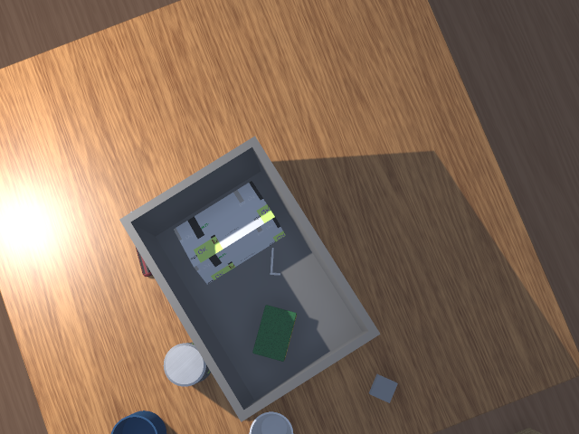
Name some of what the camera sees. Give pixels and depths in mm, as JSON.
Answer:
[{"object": "can", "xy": [185, 365], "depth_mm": 1481}, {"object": "cube", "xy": [383, 388], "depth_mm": 1536}]

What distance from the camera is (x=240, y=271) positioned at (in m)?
1.606

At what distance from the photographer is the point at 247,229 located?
4.971 ft

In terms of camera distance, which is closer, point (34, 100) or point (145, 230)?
point (145, 230)

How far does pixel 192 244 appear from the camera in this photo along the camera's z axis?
1.533 meters

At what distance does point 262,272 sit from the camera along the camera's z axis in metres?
1.605

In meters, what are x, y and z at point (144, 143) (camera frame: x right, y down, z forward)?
(-0.277, -0.141, 1.647)

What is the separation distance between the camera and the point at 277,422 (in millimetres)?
1567

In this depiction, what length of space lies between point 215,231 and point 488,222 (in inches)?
19.99

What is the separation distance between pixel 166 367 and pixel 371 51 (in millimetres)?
705

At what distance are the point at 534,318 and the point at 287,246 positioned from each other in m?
0.472

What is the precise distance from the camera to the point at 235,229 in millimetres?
1523

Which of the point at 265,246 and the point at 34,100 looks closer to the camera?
the point at 265,246

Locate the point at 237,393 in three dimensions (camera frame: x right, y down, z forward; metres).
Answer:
(-0.085, 0.288, 1.404)

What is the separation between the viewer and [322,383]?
5.176ft

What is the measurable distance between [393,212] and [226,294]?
345 millimetres

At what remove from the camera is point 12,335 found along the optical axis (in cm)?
242.1
